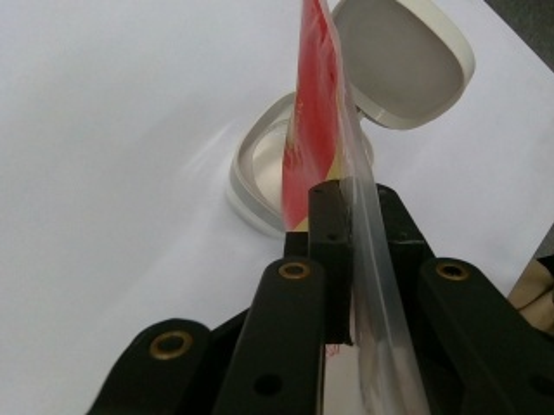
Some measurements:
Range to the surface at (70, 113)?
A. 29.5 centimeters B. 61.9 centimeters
A. 29.5 centimeters
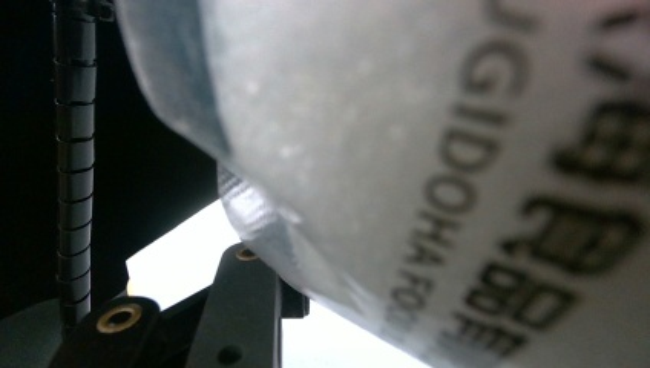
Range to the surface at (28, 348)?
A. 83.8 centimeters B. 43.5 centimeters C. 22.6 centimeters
C. 22.6 centimeters
